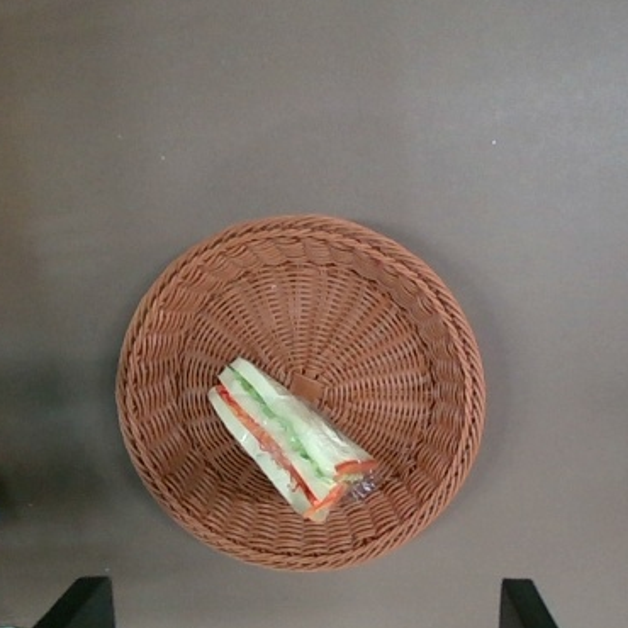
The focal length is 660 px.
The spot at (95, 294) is 0 mm above the work surface.
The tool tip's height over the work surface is 412 mm.
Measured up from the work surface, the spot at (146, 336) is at 48 mm.
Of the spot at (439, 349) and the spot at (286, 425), the spot at (439, 349) is lower.
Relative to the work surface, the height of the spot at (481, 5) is 0 mm.
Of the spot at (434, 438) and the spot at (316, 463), the spot at (316, 463) is higher.
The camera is 559 mm above the work surface.
